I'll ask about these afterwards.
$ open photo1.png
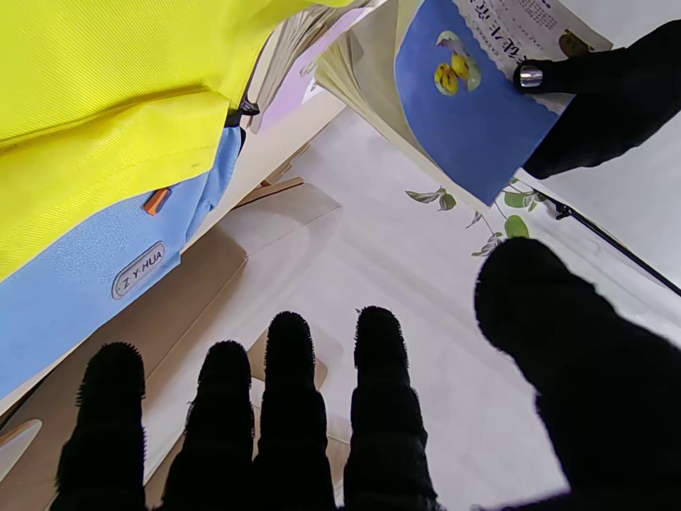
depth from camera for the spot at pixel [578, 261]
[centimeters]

98.2

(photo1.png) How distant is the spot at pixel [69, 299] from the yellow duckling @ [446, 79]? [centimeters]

30.6

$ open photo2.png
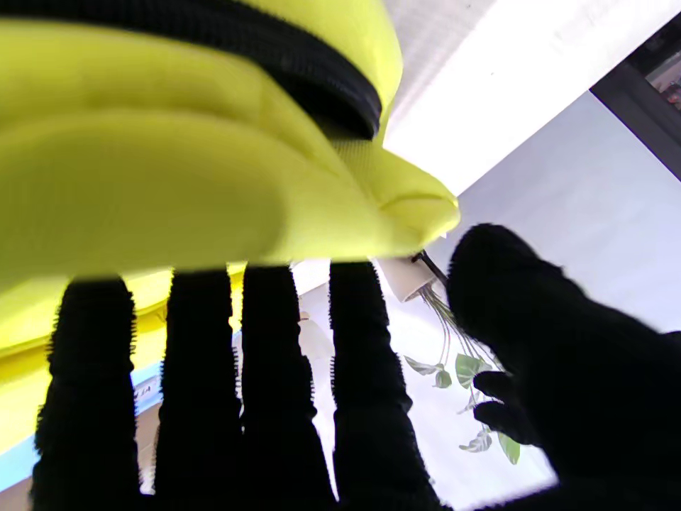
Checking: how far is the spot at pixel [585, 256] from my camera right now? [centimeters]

93.6

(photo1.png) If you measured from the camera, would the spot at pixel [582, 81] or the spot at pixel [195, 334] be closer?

spot at pixel [582, 81]

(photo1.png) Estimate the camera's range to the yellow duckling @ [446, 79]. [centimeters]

29.7

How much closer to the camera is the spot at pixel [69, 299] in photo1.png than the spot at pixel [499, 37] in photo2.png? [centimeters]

6.4

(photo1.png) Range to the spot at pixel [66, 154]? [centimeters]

15.7

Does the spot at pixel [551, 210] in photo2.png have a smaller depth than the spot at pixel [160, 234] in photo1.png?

Nope

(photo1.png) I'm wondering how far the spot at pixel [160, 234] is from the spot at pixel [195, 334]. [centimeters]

30.7

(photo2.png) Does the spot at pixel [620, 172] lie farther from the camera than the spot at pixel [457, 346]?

Nope

